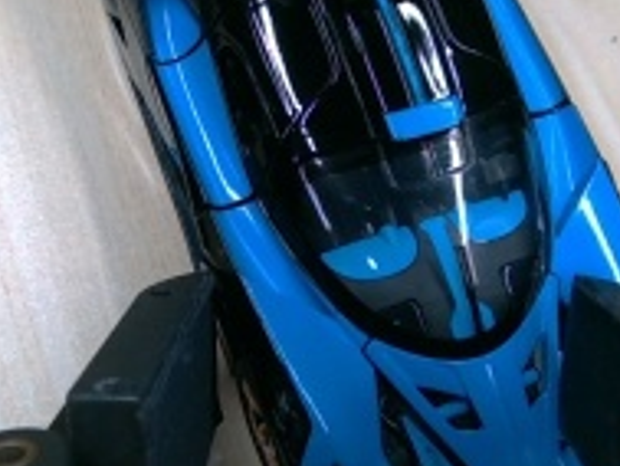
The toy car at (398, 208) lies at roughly 8.6 cm from the camera.
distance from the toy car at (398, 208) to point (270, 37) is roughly 2.6 cm
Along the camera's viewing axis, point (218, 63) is 9.0 cm out.
